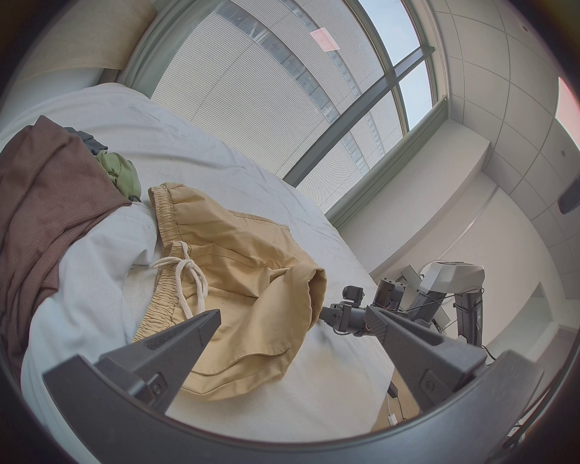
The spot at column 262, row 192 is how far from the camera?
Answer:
702 mm
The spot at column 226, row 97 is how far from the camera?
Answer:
826 mm
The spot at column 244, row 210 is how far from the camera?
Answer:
465 mm
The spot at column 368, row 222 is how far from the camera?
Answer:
2054 mm
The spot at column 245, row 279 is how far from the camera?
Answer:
261 mm
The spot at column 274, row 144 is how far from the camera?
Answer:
1248 mm
